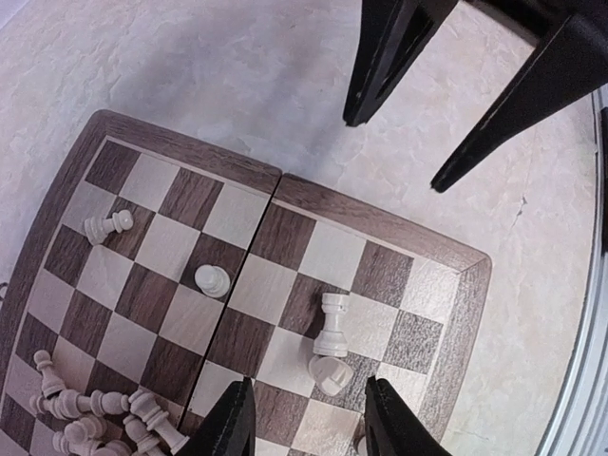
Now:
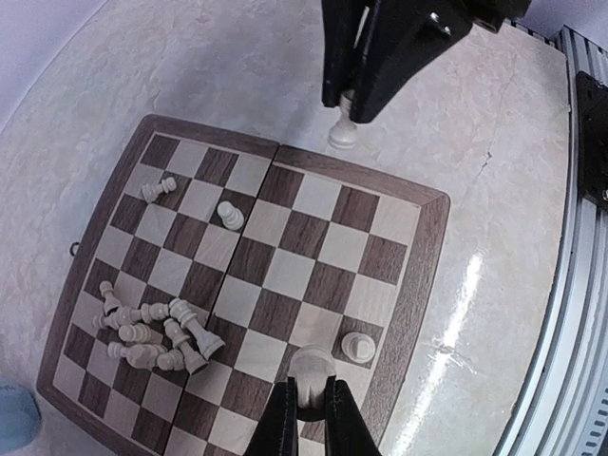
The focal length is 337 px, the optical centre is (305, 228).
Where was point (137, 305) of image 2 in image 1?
[84, 387]
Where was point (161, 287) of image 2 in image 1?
[115, 367]
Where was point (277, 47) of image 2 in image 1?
[278, 33]
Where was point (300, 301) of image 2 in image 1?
[307, 398]
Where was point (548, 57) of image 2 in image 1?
hidden
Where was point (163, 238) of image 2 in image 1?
[115, 299]
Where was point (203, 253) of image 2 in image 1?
[172, 326]
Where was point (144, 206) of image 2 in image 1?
[88, 248]
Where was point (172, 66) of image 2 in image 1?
[139, 45]
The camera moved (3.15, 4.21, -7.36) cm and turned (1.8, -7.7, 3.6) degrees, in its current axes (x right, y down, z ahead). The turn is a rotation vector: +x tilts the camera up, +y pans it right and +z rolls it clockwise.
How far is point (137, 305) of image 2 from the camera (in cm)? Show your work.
Match in image 1: (84, 387)
Lens distortion: too large to triangulate
Depth ≈ 23.4 cm
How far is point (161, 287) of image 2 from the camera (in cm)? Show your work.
Match in image 1: (115, 367)
Lens distortion: too large to triangulate
Depth ≈ 23.7 cm
